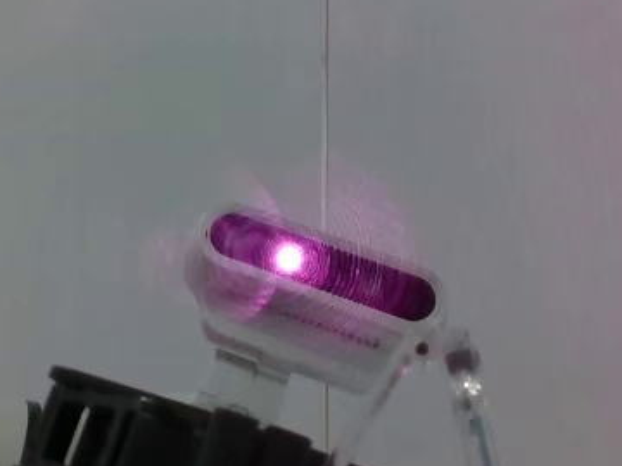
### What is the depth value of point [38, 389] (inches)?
27.3 in.

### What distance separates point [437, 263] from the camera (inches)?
27.9 in.

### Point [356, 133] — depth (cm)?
71.4 cm.

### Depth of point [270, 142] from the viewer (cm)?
71.2 cm.

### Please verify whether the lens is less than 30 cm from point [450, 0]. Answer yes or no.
No.

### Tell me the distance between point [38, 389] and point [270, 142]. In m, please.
0.229 m.

